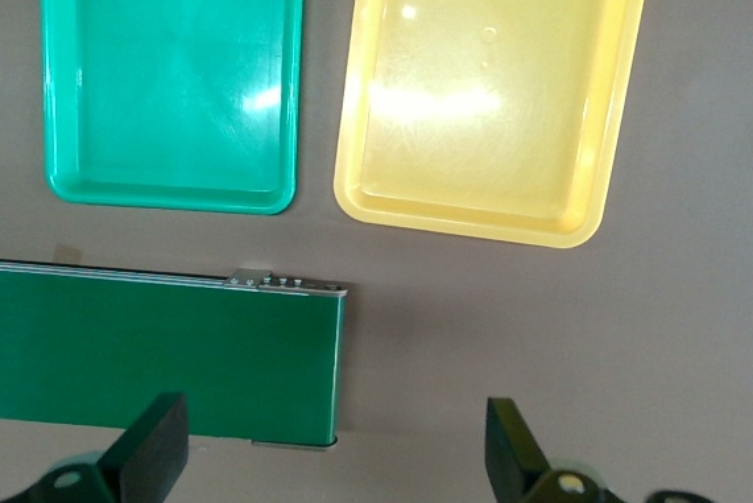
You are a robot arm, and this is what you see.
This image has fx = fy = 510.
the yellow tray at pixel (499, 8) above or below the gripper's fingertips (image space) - Above.
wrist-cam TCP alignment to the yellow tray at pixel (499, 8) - 14 centimetres right; 23 centimetres up.
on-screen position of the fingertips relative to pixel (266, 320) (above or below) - Below.
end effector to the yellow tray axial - 36 centimetres.
